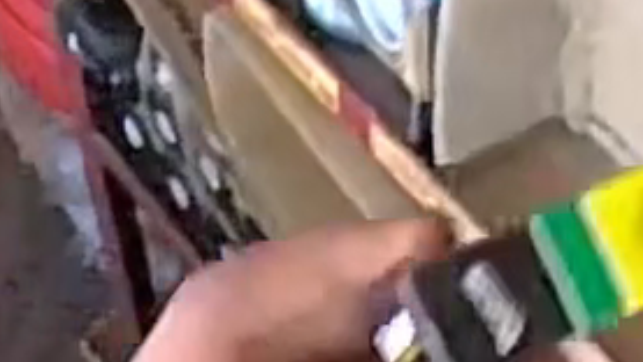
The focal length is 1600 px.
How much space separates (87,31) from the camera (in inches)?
43.98

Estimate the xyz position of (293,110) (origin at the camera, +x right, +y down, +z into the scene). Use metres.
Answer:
(-0.014, -0.037, 0.828)

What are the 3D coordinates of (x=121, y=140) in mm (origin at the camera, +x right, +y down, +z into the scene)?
(-150, -31, 1207)

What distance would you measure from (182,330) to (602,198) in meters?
0.082

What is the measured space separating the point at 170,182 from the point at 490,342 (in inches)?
35.82

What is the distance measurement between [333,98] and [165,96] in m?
0.326

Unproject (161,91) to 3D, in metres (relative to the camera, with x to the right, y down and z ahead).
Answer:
(-0.112, -0.062, 1.119)

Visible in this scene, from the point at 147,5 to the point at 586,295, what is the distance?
820mm

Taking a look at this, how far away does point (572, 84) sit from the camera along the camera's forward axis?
75.2 cm

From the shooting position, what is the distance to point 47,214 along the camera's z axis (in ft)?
5.405

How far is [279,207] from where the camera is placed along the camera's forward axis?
100.6 centimetres

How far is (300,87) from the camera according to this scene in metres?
0.824

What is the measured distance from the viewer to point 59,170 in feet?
5.126

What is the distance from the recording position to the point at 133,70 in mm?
1129

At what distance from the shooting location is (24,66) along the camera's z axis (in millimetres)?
1450

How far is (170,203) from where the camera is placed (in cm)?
120.2
